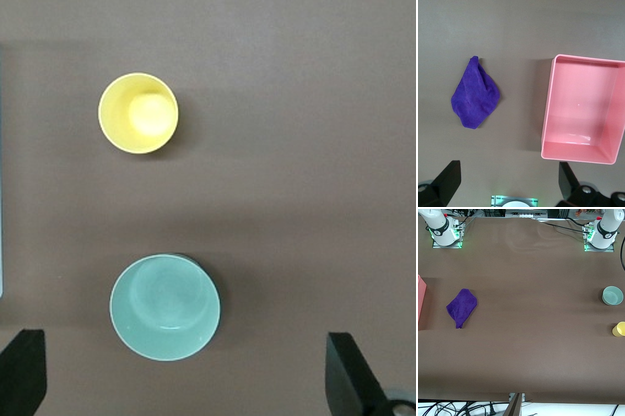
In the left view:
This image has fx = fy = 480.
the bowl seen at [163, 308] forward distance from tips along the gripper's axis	38.6 cm.
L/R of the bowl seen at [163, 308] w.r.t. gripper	Left.
